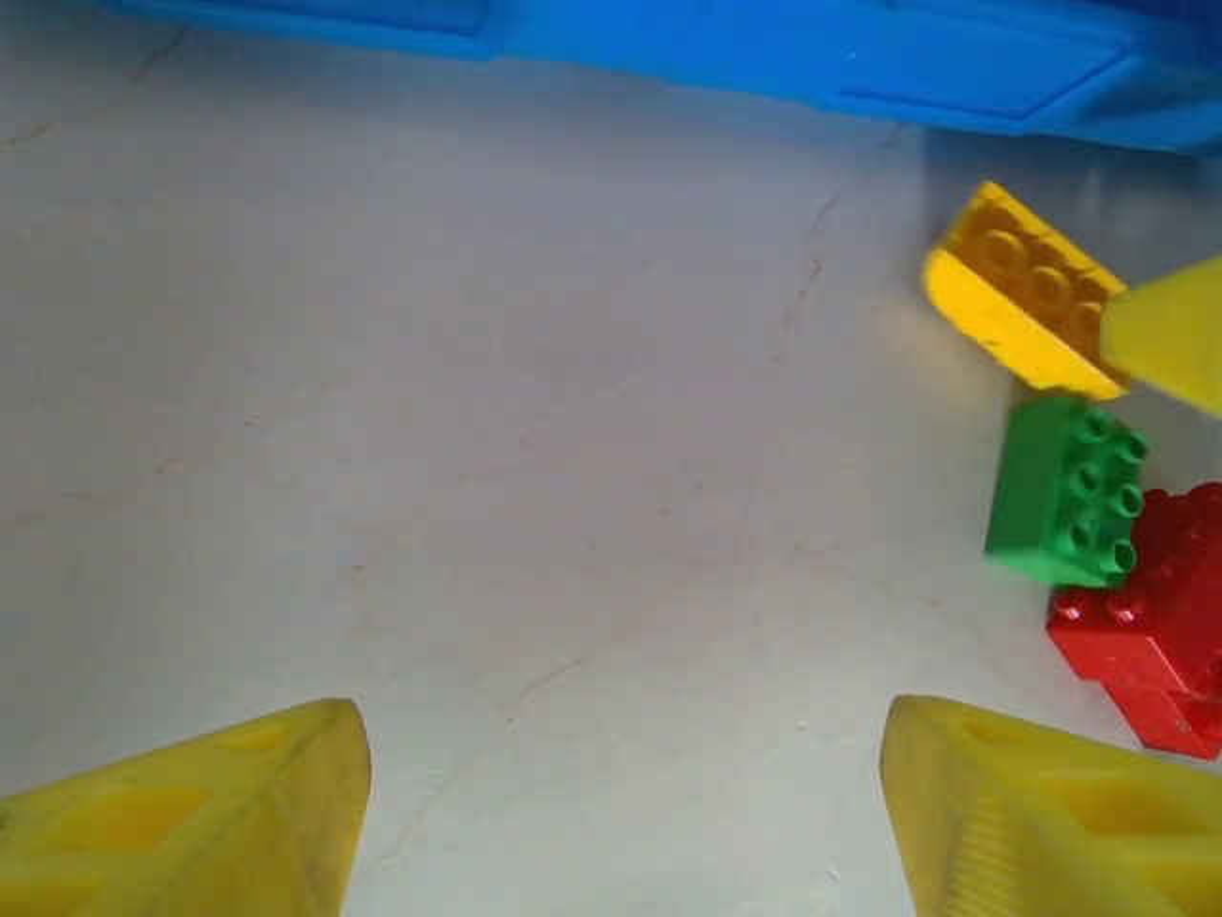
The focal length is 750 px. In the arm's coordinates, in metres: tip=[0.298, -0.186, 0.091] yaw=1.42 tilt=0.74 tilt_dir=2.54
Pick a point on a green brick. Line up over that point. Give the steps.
Green brick: pixel (1066, 497)
Spot straight below the gripper: (496, 687)
Error right in the image: about 0.148 m
Error up in the image: about 0.045 m
Image right, in the arm's axes = (cos(yaw), sin(yaw)) = (cos(1.42), sin(1.42)) = (0.150, 0.989)
Image up, in the arm's axes = (-sin(yaw), cos(yaw)) = (-0.989, 0.150)
Move = error right * image right + error up * image up = 0.148 * (0.150, 0.989) + 0.045 * (-0.989, 0.150) = (-0.022, 0.153) m
New position = tip + move = (0.298, -0.186) + (-0.022, 0.153) = (0.276, -0.033) m
Distance to move = sqrt((-0.022)^2 + 0.153^2) = 0.155 m
Already lined up (within 0.02 m)? 0.155 >= 0.02, so no
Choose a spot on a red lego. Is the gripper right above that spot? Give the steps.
Red lego: pixel (1142, 639)
Spot straight below the gripper: (496, 687)
Error right in the image: about 0.160 m
Error up in the image: about 0.008 m
Image right, in the arm's axes = (cos(yaw), sin(yaw)) = (cos(1.42), sin(1.42)) = (0.150, 0.989)
Image up, in the arm's axes = (-sin(yaw), cos(yaw)) = (-0.989, 0.150)
Move = error right * image right + error up * image up = 0.160 * (0.150, 0.989) + 0.008 * (-0.989, 0.150) = (0.016, 0.159) m
New position = tip + move = (0.298, -0.186) + (0.016, 0.159) = (0.314, -0.027) m
Distance to move = sqrt(0.016^2 + 0.159^2) = 0.160 m
Lined up (within 0.02 m)? 0.160 >= 0.02, so no
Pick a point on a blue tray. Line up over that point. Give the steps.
Blue tray: pixel (1110, 71)
Spot straight below the gripper: (496, 687)
Error right in the image: about 0.140 m
Error up in the image: about 0.148 m
Image right, in the arm's axes = (cos(yaw), sin(yaw)) = (cos(1.42), sin(1.42)) = (0.150, 0.989)
Image up, in the arm's axes = (-sin(yaw), cos(yaw)) = (-0.989, 0.150)
Move = error right * image right + error up * image up = 0.140 * (0.150, 0.989) + 0.148 * (-0.989, 0.150) = (-0.125, 0.161) m
New position = tip + move = (0.298, -0.186) + (-0.125, 0.161) = (0.173, -0.025) m
Distance to move = sqrt((-0.125)^2 + 0.161^2) = 0.204 m
Already lined up (within 0.02 m)? 0.204 >= 0.02, so no
